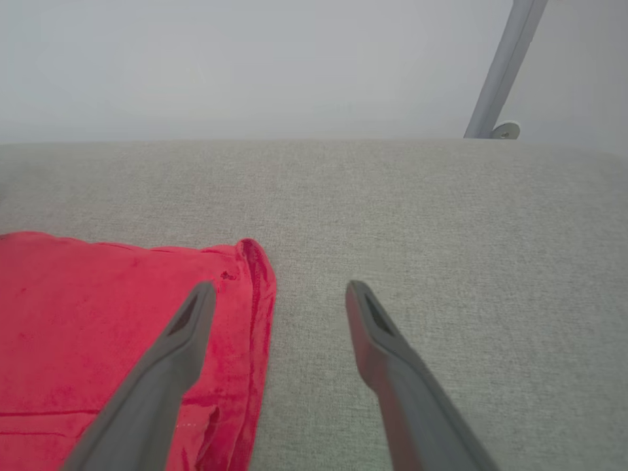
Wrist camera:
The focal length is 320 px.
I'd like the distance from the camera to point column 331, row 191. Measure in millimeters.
That's 295 mm.
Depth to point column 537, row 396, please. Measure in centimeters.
The camera is 19.0 cm from point column 537, row 396.
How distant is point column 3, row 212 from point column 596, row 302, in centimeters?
Just about 49.7 cm.
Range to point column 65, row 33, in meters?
I'd say 0.403 m.
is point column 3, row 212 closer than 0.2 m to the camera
No
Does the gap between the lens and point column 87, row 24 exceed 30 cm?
Yes
